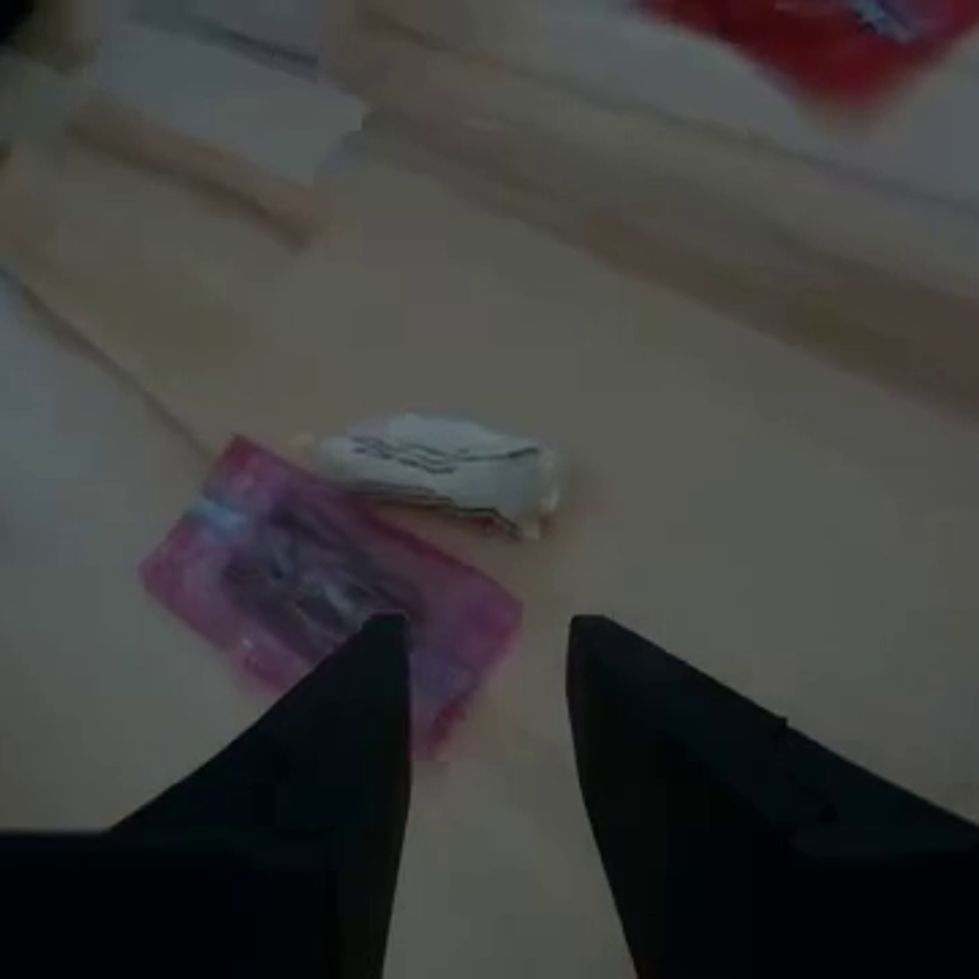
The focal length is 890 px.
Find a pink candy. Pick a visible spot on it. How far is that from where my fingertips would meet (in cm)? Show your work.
Where the fingertips would meet: pixel (498, 648), depth ≈ 10.9 cm
Pink candy: pixel (324, 583), depth ≈ 23.6 cm
Forward = object depth − fingertip depth = 23.6 − 10.9 = 12.7 cm
Right of the fingertips ≈ -3.4 cm
Down from the fingertips ≈ 0.4 cm
Distance = √(forward² + right² + down²) = √(12.7² + (-3.4)² + 0.4²) = 13.2 cm
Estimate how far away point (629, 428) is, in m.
0.223
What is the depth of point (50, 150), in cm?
41.9
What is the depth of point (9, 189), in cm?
41.9
